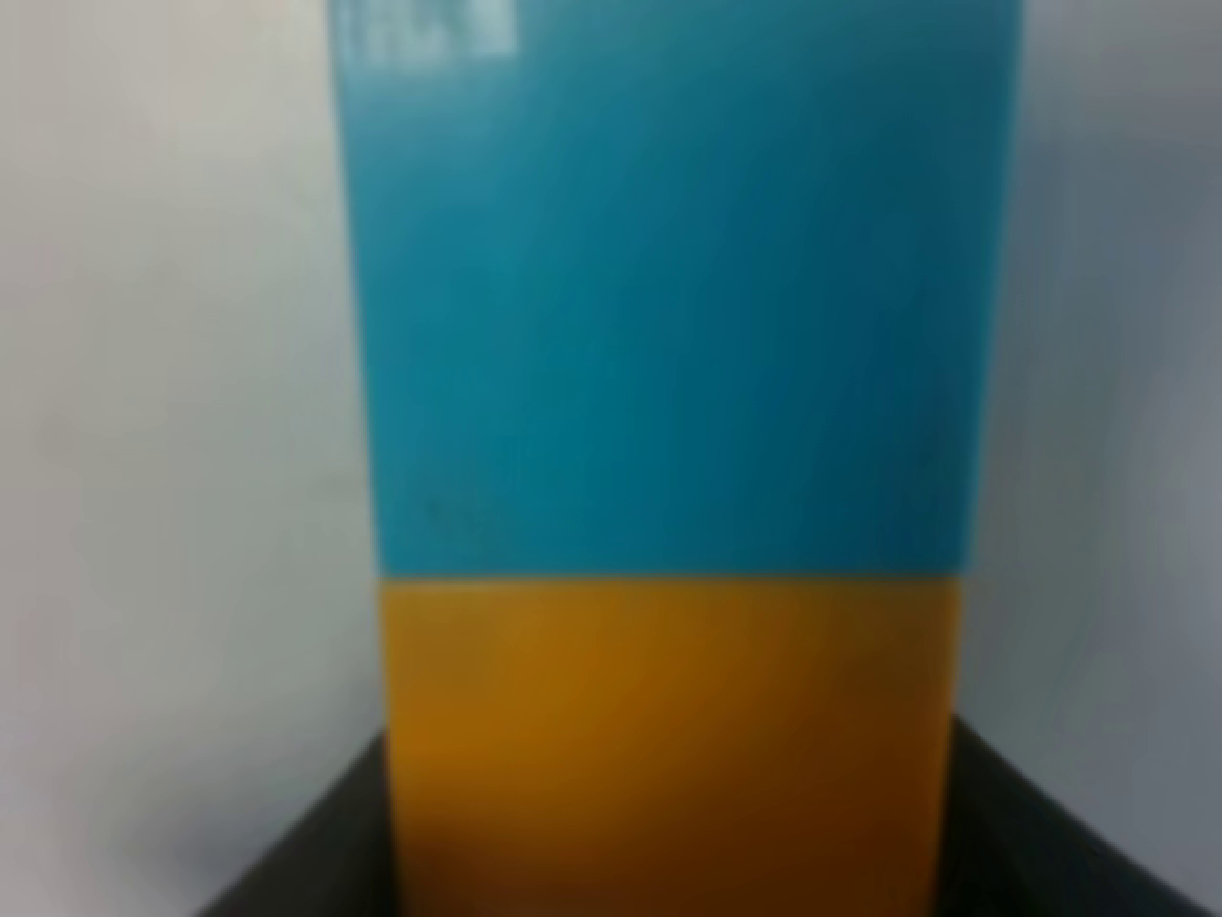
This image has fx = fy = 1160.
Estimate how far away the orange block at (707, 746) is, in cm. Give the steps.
True size ≈ 4.1 cm
Endpoints: (388, 746), (948, 746)
Size in pixels = 948 - 388 = 560 px
Distance = focal length · true size / size in pixels = 1160 · 4.1 / 560 = 8.5 cm
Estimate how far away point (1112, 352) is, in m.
0.11
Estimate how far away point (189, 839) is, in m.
0.09
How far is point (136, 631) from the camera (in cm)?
12.0
